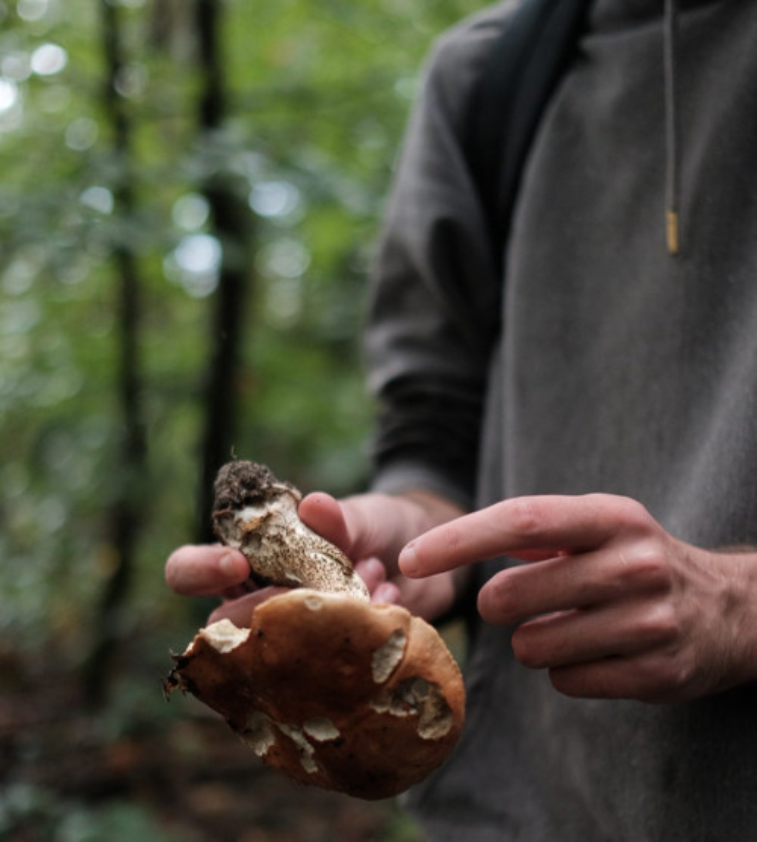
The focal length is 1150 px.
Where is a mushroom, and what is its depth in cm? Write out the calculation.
Pixel: (320, 659)
Edge pixels: (217, 480), (408, 786)
Size in the image = √((408 - 217)² + (786 - 480)²) = 361 px
True size ≈ 13.0 cm
Distance from the camera = focal length × true size / size in the image = 1150 × 13.0 / 361 = 41.4 cm
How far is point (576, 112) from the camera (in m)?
0.597
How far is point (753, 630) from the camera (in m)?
0.423
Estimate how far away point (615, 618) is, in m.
0.402
